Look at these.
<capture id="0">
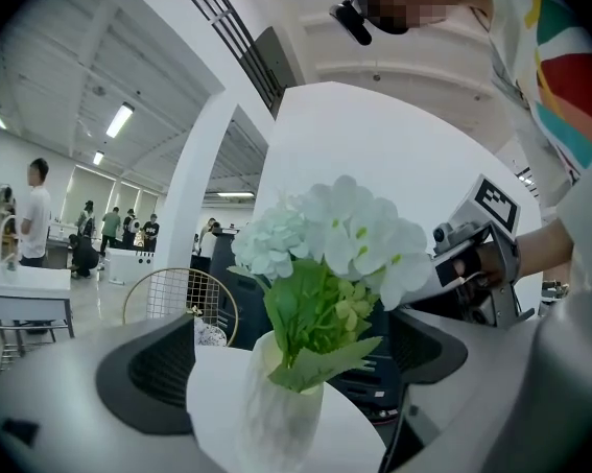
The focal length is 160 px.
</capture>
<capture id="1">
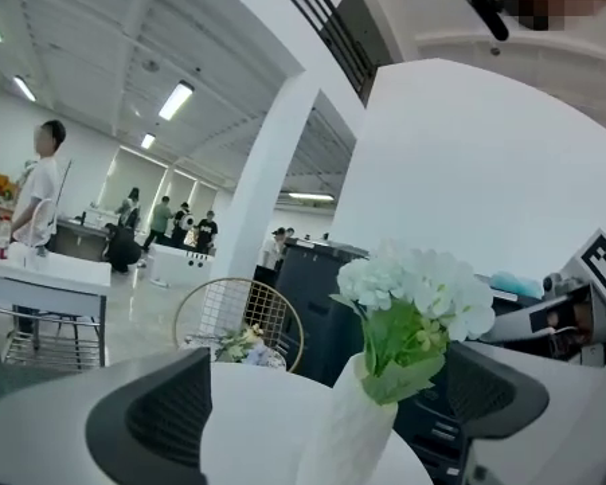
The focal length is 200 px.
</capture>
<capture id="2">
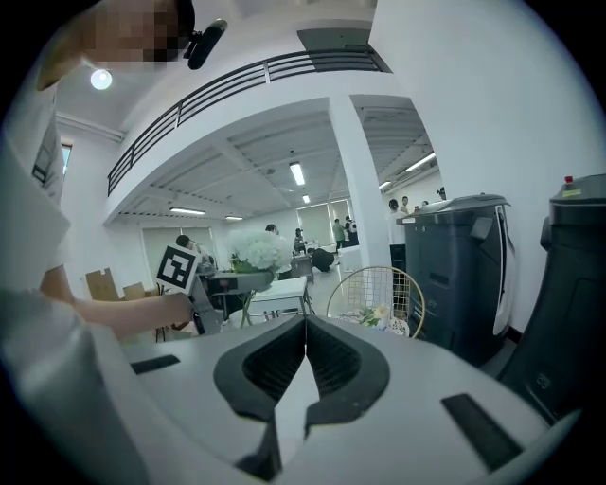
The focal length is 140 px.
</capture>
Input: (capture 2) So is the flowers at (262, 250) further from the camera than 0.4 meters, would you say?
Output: no
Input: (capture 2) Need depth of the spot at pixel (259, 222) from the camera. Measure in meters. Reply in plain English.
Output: Looks like 4.92 meters.
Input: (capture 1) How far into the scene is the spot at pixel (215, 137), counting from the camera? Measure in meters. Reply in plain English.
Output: About 3.49 meters.
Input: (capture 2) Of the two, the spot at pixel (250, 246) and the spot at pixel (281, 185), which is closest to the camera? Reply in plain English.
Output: Going with the spot at pixel (250, 246).
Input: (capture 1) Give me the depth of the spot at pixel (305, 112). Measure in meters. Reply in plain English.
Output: 1.49 meters.
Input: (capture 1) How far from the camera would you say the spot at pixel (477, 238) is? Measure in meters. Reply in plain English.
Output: I'd say 1.24 meters.
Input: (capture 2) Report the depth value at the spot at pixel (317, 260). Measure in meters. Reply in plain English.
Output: About 3.98 meters from the camera.
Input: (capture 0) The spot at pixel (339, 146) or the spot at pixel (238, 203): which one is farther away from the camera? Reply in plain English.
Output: The spot at pixel (238, 203) is further away.
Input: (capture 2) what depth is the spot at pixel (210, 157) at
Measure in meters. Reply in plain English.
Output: I'd say 1.89 meters.
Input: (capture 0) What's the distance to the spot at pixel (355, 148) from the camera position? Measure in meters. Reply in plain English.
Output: Depth: 1.69 meters.
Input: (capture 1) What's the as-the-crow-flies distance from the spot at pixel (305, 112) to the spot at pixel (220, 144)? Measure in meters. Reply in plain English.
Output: Around 2.75 meters.
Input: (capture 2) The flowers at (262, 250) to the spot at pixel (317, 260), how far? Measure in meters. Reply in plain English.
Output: approx 3.81 meters
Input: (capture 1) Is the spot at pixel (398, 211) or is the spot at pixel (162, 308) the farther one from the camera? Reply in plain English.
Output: The spot at pixel (162, 308), I'd say.
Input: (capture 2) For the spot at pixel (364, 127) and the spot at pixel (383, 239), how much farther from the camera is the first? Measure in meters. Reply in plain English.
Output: Around 0.76 meters deeper.
